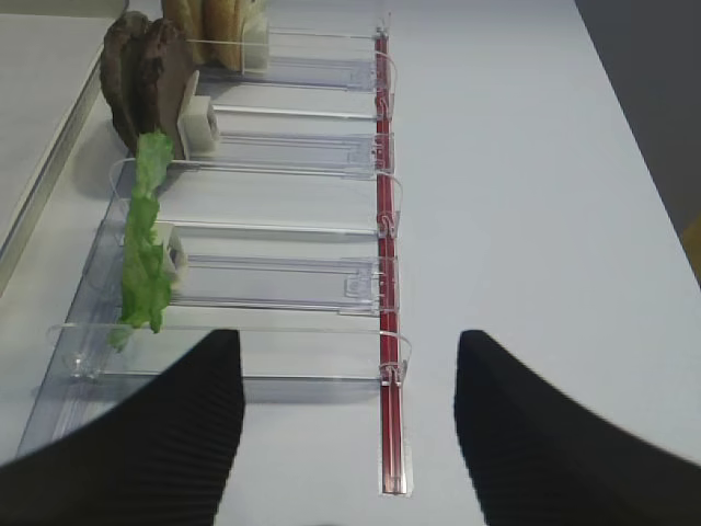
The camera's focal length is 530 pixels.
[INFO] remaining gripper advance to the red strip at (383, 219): 24.3 cm
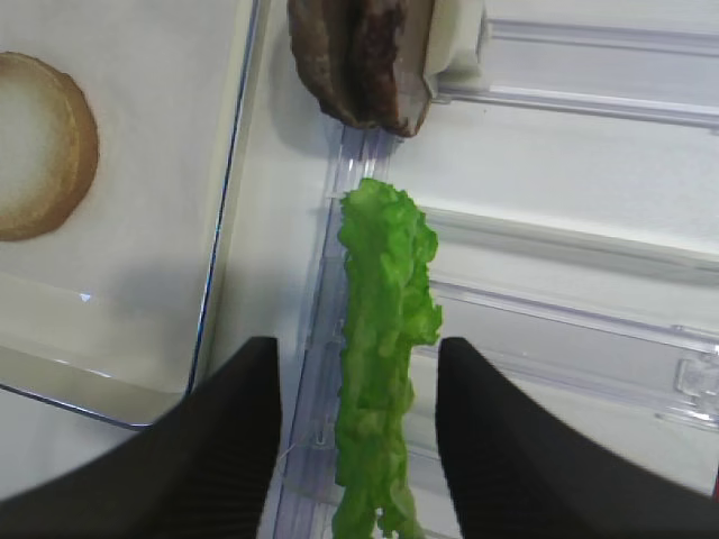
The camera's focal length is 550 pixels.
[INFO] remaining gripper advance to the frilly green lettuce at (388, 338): 2.2 cm
